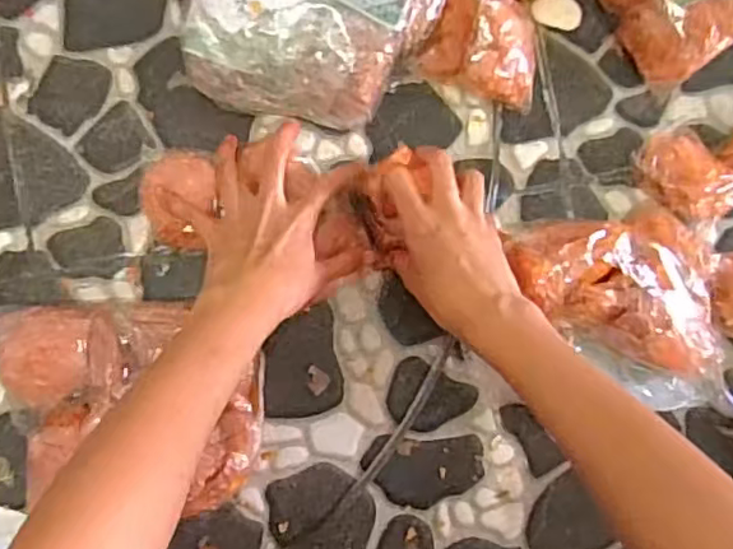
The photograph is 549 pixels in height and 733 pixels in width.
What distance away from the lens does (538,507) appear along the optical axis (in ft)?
1.745

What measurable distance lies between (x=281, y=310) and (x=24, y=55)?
280 mm

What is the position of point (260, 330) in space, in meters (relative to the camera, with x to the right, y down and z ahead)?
(-0.061, 0.032, 0.411)

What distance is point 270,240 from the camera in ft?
1.486

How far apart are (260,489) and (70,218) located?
23.7 centimetres

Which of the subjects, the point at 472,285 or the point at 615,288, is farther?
the point at 615,288

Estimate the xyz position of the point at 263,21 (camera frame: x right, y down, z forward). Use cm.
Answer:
(-7.0, -16.9, 49.0)

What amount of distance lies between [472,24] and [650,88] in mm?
148

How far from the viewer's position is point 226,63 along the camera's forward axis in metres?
0.499

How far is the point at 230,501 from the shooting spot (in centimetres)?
50.6

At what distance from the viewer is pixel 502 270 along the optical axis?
46.1cm

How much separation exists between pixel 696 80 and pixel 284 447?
422 mm

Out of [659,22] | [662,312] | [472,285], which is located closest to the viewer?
[472,285]

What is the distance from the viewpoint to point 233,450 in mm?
473

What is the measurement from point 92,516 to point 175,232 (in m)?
0.259

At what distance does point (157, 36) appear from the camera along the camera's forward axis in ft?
1.751

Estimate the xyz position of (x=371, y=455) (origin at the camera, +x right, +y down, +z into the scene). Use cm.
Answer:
(0.3, 13.2, 52.5)

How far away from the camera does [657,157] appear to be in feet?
1.807

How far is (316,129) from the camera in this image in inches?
21.28

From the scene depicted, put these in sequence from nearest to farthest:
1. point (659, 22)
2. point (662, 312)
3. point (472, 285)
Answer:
point (472, 285) < point (662, 312) < point (659, 22)

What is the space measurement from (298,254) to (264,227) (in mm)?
28

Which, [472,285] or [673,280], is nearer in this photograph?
[472,285]
